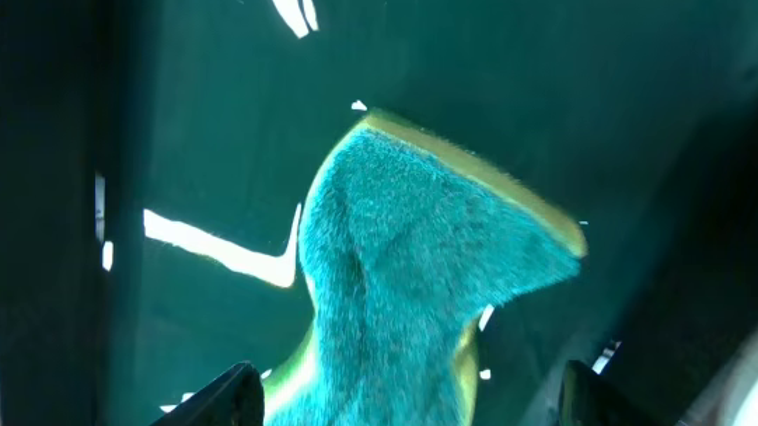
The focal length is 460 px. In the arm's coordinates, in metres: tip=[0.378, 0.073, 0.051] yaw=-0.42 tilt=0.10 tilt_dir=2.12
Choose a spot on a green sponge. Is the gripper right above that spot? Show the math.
Green sponge: pixel (411, 280)
Going straight down, the gripper lands at: (417, 307)
Offset right in the image ≈ -0.001 m
Offset up in the image ≈ 0.008 m
Image right, in the arm's axes = (cos(yaw), sin(yaw)) = (cos(-0.42), sin(-0.42)) = (0.913, -0.408)
Image up, in the arm's axes = (-sin(yaw), cos(yaw)) = (0.408, 0.913)
Move = offset right · image right + offset up · image up = -0.001 · (0.913, -0.408) + 0.008 · (0.408, 0.913) = (0.002, 0.008) m
Target = tip + move = (0.378, 0.073) + (0.002, 0.008) = (0.380, 0.081) m
Length of the move = √(0.002² + 0.008²) = 0.008 m
Lined up (within 0.02 m)? 0.008 < 0.02, so yes
